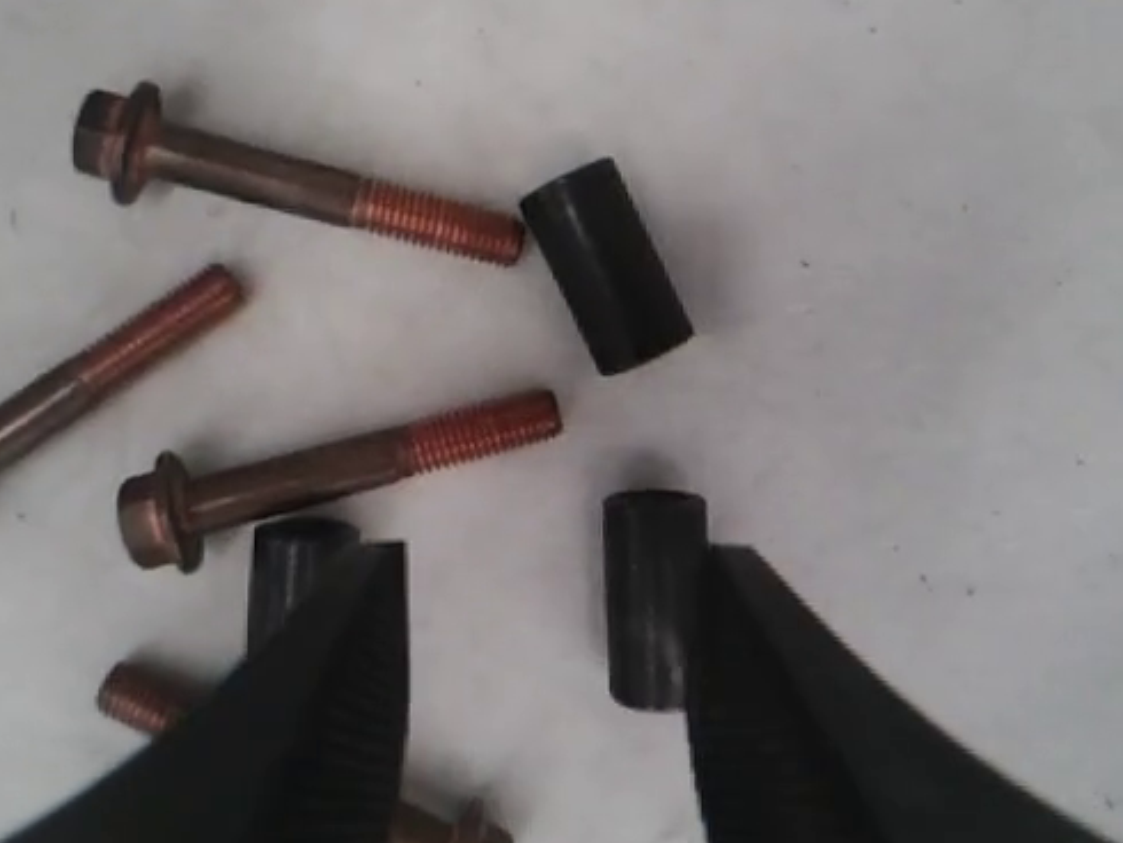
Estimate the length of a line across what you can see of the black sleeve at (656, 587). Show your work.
Actual span ≈ 3.4 cm
Endpoints: (656, 491), (656, 711)
Apparent span = 711 − 491 = 220 px
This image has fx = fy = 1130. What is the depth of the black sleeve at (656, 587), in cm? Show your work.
Distance from the camera = focal length × actual span ÷ apparent span = 1130 × 3.4 ÷ 220 = 17.5 cm
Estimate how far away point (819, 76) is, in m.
0.200
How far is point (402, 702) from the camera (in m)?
0.112
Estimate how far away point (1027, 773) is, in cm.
20.0
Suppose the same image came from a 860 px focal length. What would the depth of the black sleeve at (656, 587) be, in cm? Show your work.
Distance from the camera = focal length × actual span ÷ apparent span = 860 × 3.4 ÷ 220 = 13.3 cm
